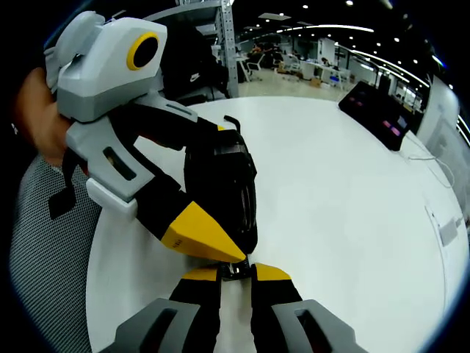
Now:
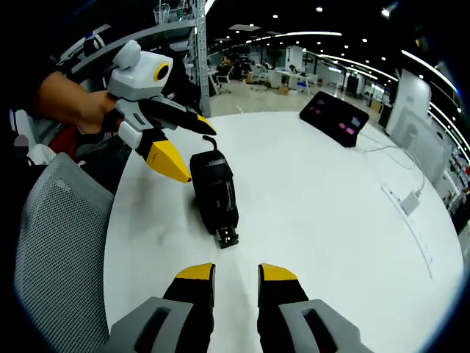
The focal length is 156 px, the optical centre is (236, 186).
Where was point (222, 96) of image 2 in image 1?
[252, 83]
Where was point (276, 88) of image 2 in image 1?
[308, 80]
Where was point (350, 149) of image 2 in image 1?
[395, 153]
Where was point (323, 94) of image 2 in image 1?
[365, 85]
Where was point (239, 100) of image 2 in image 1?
[270, 88]
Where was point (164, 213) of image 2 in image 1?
hidden
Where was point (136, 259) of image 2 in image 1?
[120, 268]
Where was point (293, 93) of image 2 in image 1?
[325, 87]
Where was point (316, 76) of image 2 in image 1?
[348, 72]
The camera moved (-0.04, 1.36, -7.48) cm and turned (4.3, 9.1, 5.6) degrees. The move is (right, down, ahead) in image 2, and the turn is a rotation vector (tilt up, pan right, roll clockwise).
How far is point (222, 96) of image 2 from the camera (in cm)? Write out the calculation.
Same point in image 1: (252, 83)
Lens distortion: too large to triangulate
Depth by eye ≈ 298.5 cm
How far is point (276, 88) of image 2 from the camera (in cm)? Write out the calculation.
Same point in image 1: (308, 80)
Lens distortion: too large to triangulate
Depth by eye ≈ 343.9 cm
